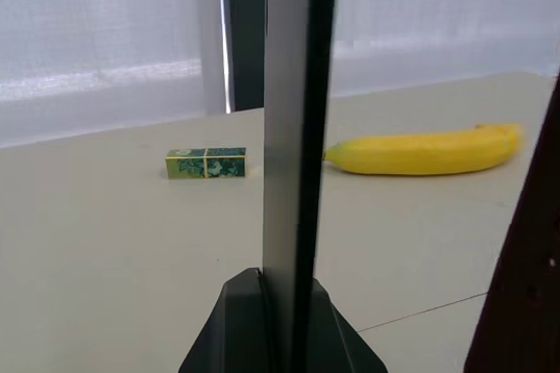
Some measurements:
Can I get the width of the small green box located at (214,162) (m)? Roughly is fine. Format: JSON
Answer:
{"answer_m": 0.03}
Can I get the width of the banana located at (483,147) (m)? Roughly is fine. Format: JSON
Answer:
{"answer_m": 0.03}
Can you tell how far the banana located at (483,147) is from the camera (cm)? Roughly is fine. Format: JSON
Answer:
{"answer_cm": 34}
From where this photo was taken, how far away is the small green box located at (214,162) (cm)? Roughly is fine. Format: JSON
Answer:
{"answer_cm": 37}
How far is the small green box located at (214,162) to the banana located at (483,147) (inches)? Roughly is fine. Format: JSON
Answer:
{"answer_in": 9}
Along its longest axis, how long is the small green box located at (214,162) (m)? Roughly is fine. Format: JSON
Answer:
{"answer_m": 0.07}
